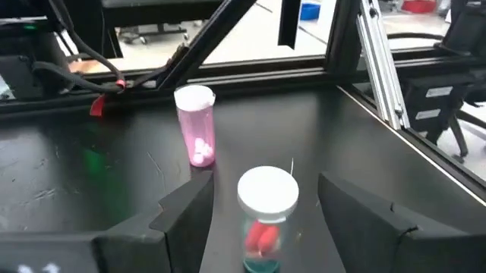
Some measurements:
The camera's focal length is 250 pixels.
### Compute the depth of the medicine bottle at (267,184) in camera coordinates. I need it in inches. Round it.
Approx. 4 in.

